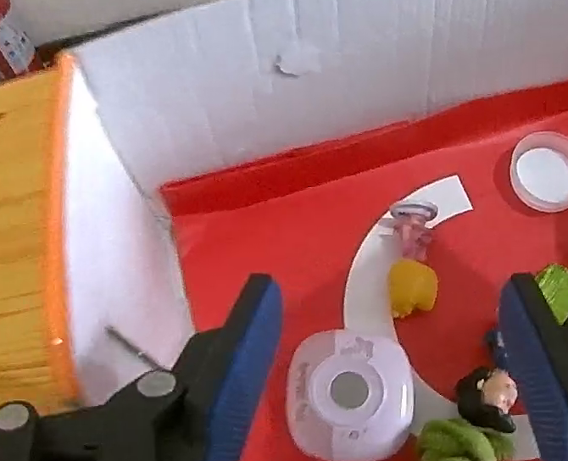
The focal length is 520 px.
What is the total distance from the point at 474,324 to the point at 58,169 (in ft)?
0.57

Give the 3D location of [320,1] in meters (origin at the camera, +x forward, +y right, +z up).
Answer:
(0.172, 0.011, 0.081)

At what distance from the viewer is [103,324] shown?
0.14 m

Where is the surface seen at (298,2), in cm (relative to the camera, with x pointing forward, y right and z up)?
(17.0, 0.3, 7.9)

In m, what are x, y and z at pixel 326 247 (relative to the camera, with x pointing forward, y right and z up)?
(0.238, 0.019, -0.008)

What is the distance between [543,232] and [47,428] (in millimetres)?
223

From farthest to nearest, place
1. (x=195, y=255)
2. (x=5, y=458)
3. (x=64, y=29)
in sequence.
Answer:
1. (x=64, y=29)
2. (x=195, y=255)
3. (x=5, y=458)

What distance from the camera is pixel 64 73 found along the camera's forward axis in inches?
6.06

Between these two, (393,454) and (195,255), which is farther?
(195,255)

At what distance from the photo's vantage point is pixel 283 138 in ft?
0.74

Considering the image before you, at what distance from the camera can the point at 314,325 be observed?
0.729 feet

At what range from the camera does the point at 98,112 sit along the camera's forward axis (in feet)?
0.60

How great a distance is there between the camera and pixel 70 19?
50.77 inches

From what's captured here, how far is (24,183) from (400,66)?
226mm

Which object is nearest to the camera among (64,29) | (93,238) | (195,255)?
(93,238)

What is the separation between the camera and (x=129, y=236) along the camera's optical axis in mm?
190

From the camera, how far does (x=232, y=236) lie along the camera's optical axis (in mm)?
245

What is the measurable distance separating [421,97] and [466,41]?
34mm

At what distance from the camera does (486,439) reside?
0.552 feet

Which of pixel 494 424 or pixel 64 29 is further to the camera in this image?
pixel 64 29

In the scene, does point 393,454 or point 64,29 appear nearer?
point 393,454

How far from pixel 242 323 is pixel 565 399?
6.3 centimetres

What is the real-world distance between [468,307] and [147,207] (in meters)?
0.15
